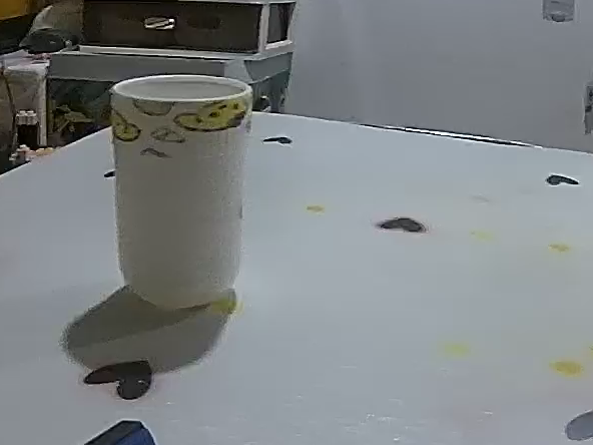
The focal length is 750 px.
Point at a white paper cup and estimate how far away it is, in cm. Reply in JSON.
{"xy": [179, 131], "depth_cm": 29.8}
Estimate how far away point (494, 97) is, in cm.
129.2
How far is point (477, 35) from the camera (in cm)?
126.0
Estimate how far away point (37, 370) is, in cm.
27.8
